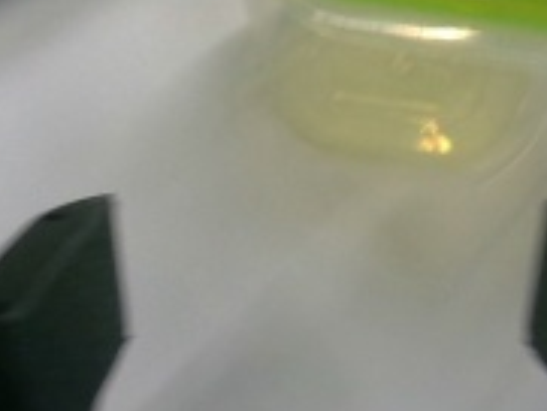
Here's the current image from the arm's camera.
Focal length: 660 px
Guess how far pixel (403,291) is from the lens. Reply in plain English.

About 0.146 m from the camera.

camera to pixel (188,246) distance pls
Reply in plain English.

I'd say 0.149 m.

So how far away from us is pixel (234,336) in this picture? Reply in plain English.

It's roughly 0.138 m from the lens.

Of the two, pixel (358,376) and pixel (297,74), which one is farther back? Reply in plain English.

Pixel (297,74) is further.

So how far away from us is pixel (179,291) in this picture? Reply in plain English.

The camera is 0.143 m from pixel (179,291).

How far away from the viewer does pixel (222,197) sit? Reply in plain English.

About 0.157 m.

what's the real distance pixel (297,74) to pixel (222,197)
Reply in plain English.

Close to 0.044 m.

